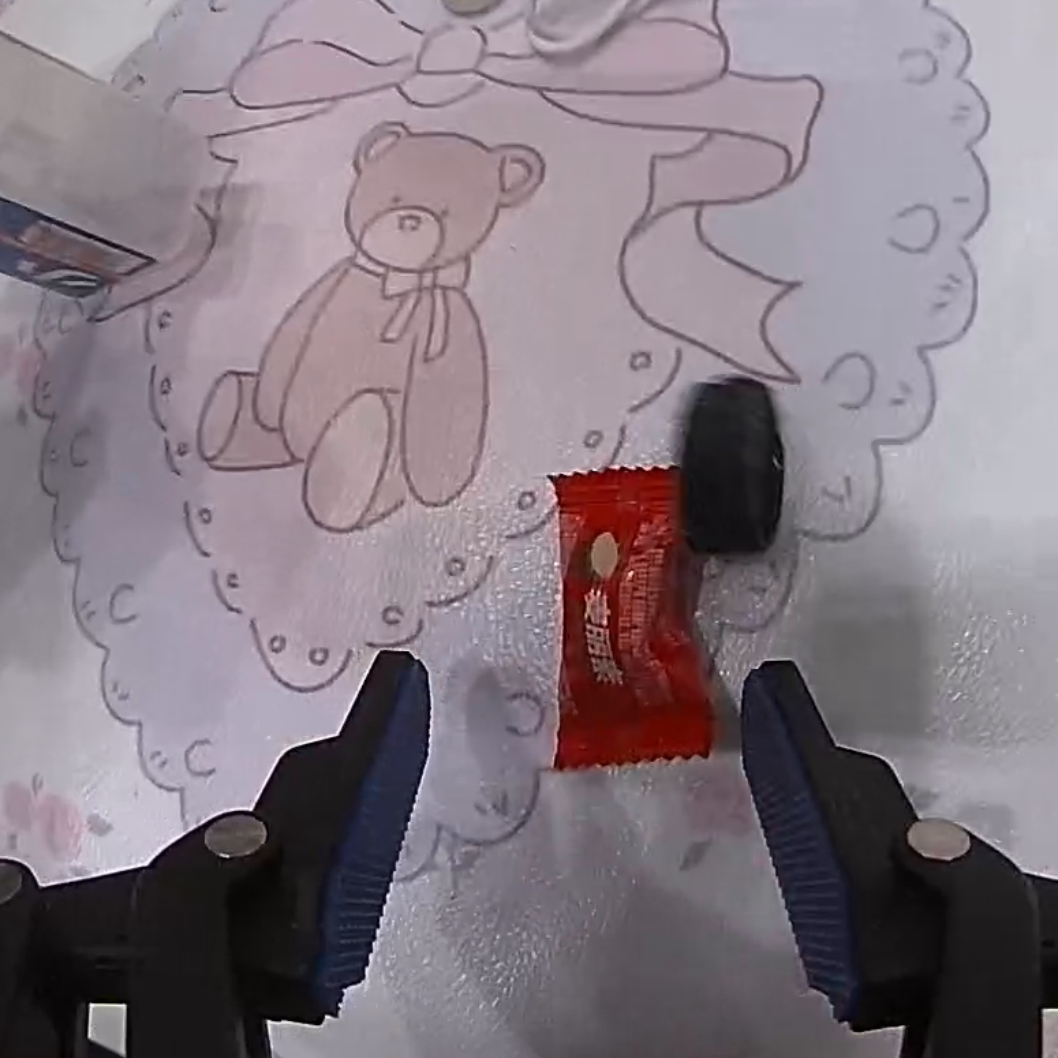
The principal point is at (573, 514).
Find the red candy packet in the camera frame (x right, y up, z forward) and report its coordinates in cm. [0.8, -3.1, 12.2]
